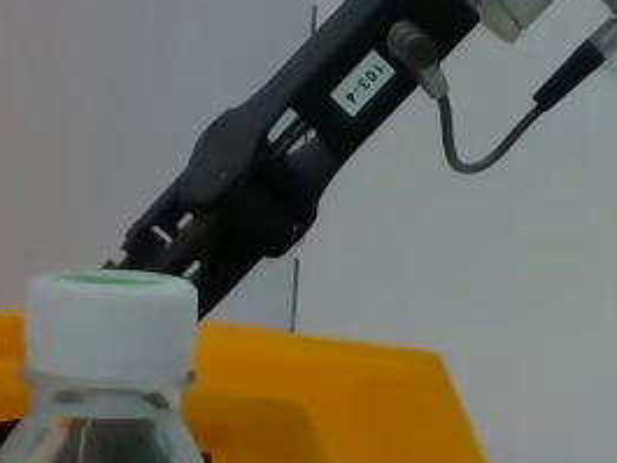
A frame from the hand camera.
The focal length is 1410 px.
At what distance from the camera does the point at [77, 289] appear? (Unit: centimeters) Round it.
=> 26 centimeters
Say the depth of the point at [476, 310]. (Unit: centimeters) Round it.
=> 90 centimeters
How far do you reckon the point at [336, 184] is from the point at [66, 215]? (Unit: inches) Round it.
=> 10 inches
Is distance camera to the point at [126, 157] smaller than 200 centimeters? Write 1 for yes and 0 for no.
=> 1
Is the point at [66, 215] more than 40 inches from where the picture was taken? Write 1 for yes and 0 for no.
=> 0
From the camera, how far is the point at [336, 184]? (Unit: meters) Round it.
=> 0.94 meters
